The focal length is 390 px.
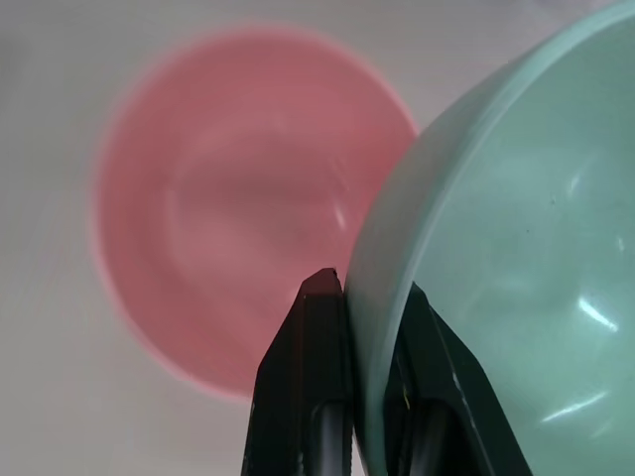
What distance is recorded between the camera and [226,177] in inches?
7.32

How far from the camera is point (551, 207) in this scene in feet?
0.401

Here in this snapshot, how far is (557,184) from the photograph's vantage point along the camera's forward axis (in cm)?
11.9

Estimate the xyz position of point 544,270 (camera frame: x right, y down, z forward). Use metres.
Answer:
(0.076, 0.011, 0.127)

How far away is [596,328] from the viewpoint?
0.133 meters

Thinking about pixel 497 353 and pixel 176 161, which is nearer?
pixel 497 353

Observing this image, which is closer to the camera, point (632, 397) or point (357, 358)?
point (357, 358)

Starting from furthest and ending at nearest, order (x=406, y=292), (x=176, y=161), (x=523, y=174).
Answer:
(x=176, y=161) → (x=523, y=174) → (x=406, y=292)

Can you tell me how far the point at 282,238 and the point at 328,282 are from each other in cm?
11.8

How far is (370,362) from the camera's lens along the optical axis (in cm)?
6.1

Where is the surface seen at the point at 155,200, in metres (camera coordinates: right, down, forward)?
(-0.067, -0.015, 0.166)

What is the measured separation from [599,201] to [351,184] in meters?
0.107

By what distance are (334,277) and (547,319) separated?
0.089m

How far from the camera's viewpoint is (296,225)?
0.198m

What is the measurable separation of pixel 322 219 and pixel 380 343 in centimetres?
14.2

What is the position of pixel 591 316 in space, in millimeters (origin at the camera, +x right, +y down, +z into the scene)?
(96, 27, 133)

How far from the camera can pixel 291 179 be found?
0.195 meters

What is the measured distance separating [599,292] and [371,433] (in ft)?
0.373

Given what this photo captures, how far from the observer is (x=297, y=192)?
19.7 centimetres

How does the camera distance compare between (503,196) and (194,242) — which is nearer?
(503,196)

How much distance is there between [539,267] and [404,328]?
8.4cm

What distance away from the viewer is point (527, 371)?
0.434 feet

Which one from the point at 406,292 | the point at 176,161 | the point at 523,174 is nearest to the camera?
the point at 406,292
